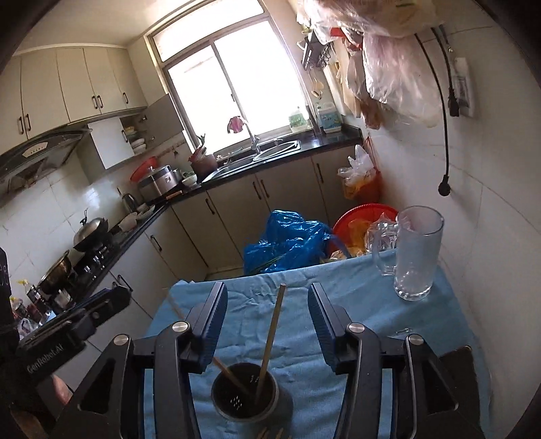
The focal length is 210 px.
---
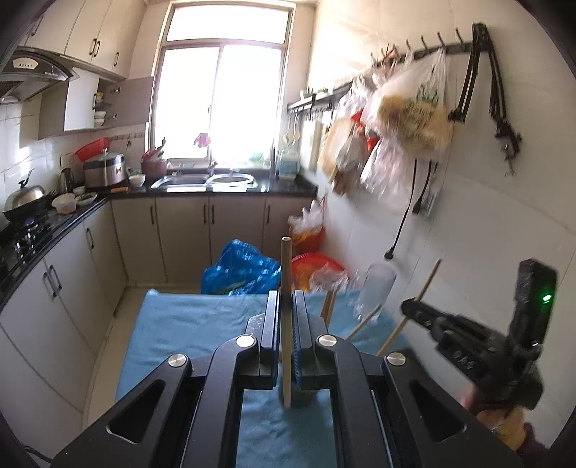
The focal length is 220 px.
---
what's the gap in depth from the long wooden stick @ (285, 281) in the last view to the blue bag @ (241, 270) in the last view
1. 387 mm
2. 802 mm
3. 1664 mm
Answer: 2
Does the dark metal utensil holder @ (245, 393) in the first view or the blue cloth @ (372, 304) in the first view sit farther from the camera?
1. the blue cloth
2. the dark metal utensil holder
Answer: 1
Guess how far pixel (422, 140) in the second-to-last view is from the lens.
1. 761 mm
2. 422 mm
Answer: 2
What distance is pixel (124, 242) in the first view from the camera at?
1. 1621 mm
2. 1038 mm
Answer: 2
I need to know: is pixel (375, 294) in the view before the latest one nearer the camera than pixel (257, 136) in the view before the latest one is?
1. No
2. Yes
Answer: 2
